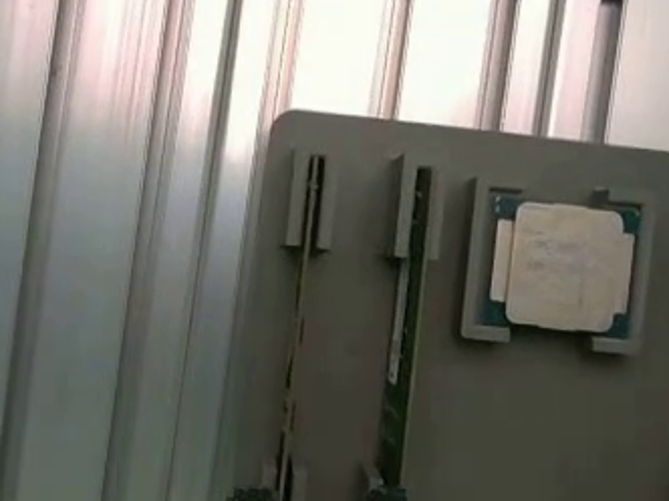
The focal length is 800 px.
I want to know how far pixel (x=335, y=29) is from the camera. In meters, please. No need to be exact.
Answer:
Somewhere near 0.30m.
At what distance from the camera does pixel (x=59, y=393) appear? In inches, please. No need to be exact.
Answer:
It's roughly 11in from the lens.
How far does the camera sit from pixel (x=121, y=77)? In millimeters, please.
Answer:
288mm.
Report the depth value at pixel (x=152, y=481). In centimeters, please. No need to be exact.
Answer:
29cm.
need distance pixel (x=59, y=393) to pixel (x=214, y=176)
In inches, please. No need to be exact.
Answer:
roughly 4in
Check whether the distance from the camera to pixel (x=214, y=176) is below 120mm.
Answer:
No
